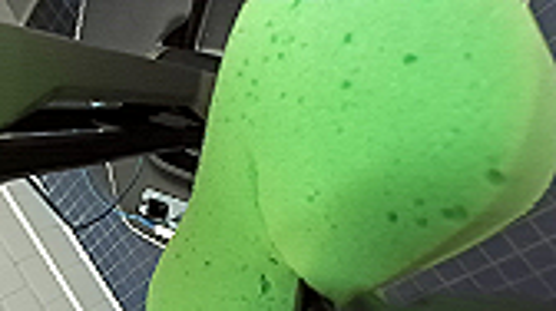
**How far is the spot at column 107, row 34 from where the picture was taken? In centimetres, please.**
Depth: 49.4cm.

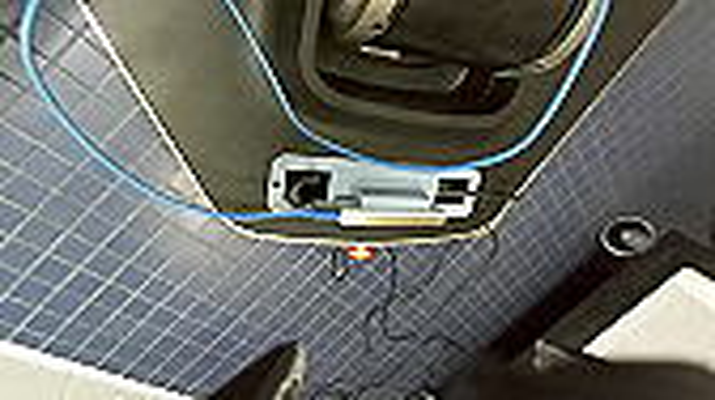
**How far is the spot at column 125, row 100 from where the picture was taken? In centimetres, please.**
Depth: 54.4cm.

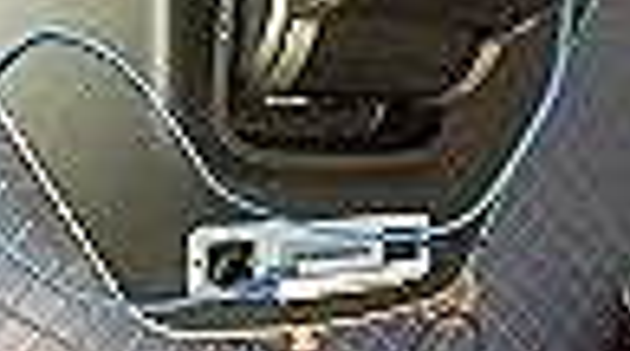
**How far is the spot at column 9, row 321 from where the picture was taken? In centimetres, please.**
Depth: 65.9cm.

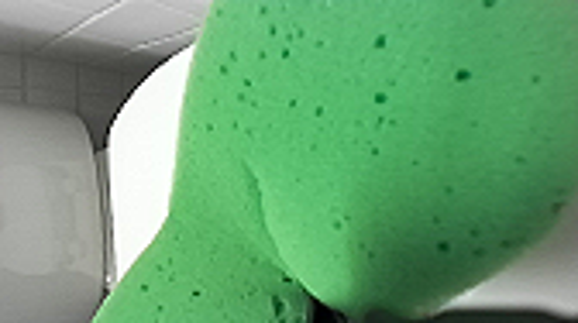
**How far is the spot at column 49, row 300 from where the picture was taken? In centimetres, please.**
Depth: 40.7cm.

